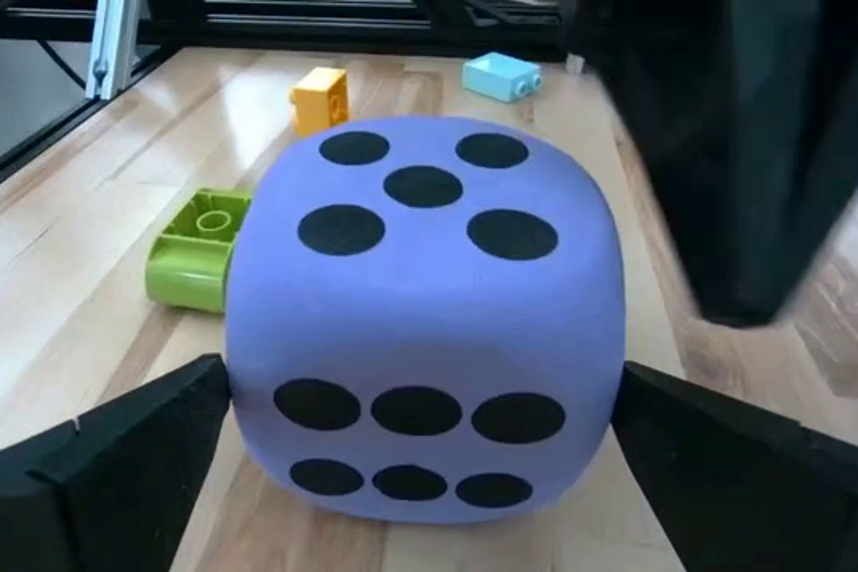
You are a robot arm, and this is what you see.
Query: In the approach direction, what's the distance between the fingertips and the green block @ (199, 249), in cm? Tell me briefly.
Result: Along the tool axis, the green block @ (199, 249) sits beyond the tool tip by 9.0 cm.
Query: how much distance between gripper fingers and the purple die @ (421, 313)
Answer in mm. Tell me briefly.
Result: Measured at the fingertips, my distance to the purple die @ (421, 313) is 26 mm.
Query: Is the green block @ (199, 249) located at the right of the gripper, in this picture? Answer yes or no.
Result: no
